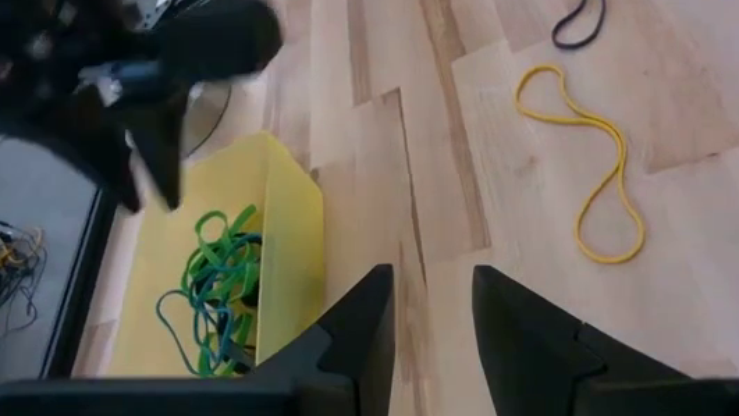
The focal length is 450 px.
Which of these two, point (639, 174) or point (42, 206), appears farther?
point (42, 206)

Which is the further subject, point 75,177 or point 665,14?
point 75,177

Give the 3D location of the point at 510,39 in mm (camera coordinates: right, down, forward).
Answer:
(100, -120, 314)

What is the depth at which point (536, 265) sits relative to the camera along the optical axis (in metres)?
0.237

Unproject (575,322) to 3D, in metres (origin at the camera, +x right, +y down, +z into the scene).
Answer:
(0.034, 0.019, 0.073)

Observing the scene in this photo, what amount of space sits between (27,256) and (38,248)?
9.6 centimetres

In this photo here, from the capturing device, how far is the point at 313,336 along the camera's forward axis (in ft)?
0.231

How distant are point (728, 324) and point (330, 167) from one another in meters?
0.266

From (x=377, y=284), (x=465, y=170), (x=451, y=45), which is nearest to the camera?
(x=377, y=284)

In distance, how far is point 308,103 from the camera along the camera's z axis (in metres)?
0.409

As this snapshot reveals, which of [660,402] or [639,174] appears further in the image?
[639,174]

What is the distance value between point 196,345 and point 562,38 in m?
0.325

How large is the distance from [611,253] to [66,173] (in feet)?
10.783

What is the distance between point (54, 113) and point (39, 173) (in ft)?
11.416

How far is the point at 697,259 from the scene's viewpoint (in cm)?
19.8

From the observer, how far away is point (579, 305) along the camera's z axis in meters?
0.217

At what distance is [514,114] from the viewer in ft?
0.938

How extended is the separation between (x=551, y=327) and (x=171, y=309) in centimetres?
31.4

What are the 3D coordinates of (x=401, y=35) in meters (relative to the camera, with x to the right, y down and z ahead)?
(0.028, -0.147, 0.380)

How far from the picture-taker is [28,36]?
6.73 inches

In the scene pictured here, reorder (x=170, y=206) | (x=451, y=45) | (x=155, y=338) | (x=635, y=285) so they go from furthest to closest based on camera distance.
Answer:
(x=451, y=45) > (x=155, y=338) > (x=170, y=206) > (x=635, y=285)

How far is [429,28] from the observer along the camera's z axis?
36.5 centimetres

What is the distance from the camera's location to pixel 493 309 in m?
0.088
